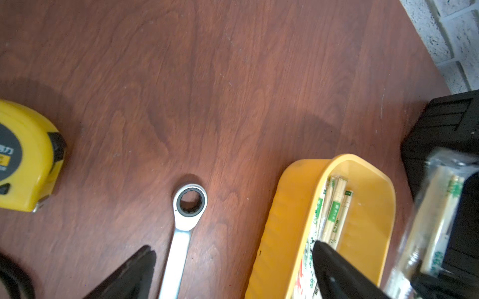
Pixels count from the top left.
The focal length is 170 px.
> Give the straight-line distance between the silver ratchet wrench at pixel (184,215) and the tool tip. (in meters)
~0.073 m
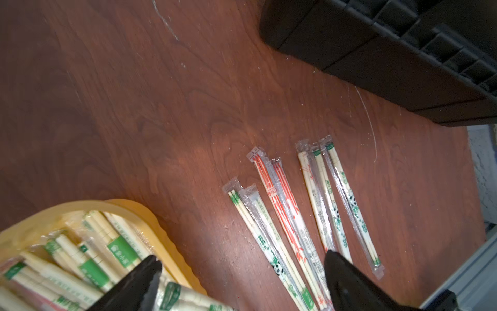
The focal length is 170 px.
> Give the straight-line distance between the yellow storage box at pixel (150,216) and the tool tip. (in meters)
~0.127 m
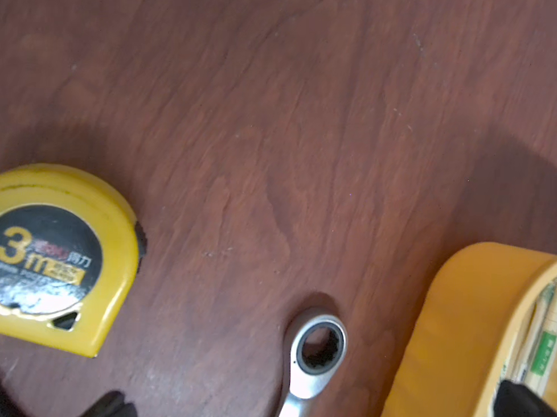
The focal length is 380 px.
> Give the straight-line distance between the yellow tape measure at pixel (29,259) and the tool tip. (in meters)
~0.102 m
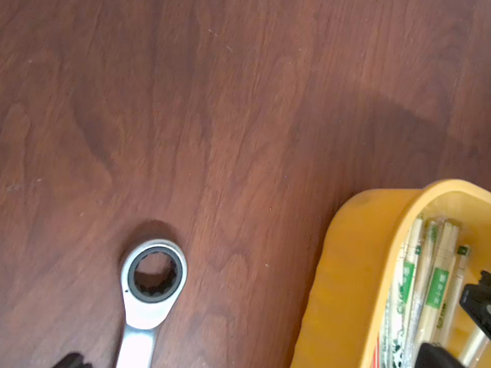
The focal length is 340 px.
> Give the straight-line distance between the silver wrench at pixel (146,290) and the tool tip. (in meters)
~0.093 m
